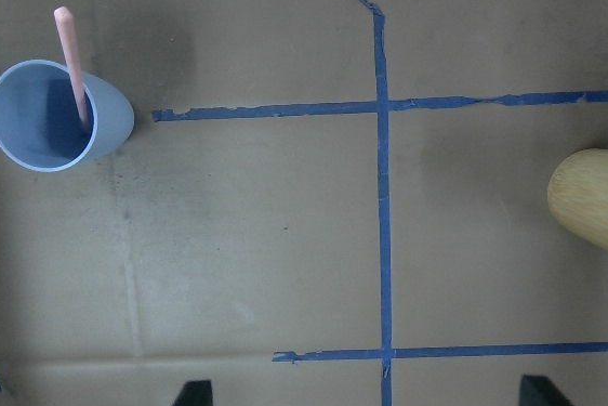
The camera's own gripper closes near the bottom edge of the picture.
- How far is the fingertip position from the cup at 36,127 (millimetres)?
- Approximately 370 mm
